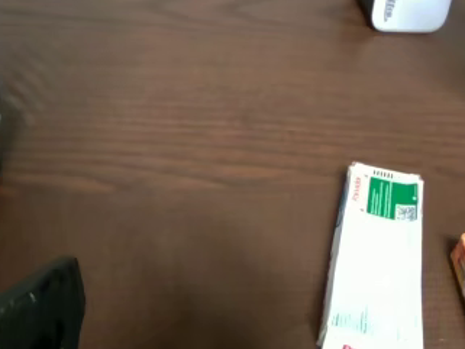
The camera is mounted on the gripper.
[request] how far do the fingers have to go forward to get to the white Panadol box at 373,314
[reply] about 11.0 centimetres
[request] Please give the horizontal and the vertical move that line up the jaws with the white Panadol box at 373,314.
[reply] 4.9 centimetres to the right, 13.8 centimetres down
